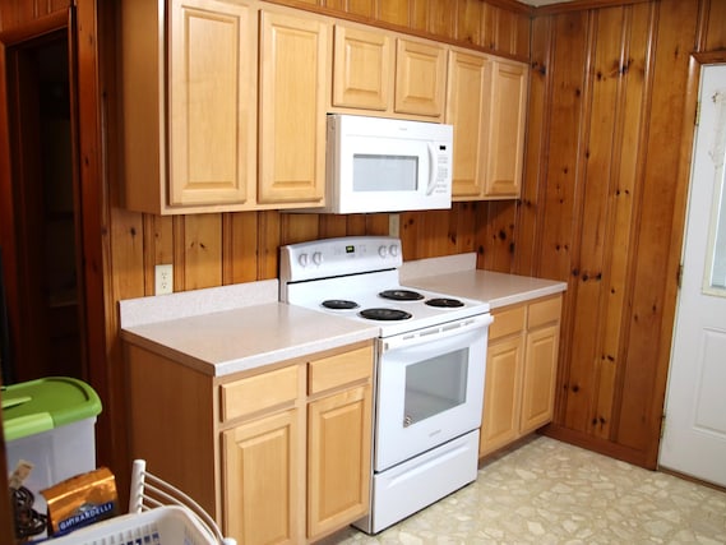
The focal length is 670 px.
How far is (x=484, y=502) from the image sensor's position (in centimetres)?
307

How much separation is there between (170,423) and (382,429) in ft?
2.73

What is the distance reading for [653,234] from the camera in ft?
11.1

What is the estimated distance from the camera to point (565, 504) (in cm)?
307

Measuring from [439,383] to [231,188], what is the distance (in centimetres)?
126

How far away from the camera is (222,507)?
2.16 m

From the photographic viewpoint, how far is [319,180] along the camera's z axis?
2.65 meters

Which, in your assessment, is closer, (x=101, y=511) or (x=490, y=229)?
(x=101, y=511)

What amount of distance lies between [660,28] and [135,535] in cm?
324

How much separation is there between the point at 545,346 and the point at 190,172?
2.21 meters

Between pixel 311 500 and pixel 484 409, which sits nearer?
pixel 311 500

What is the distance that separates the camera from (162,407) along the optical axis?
2301mm

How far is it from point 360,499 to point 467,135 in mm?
1810

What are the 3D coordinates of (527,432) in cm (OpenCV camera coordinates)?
(88, 86, 360)

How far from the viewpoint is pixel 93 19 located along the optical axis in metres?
2.24

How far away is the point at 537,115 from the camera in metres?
3.73

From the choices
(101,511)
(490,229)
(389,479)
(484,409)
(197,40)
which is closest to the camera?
(101,511)

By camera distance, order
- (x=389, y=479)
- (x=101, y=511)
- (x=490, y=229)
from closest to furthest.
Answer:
(x=101, y=511)
(x=389, y=479)
(x=490, y=229)

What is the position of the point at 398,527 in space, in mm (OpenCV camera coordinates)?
(151, 1081, 2823)

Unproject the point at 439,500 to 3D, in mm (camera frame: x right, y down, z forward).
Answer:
(349, 1043, 3047)

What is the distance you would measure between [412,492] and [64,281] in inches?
86.4

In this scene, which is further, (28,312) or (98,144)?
(28,312)

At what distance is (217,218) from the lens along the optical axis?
2644 millimetres
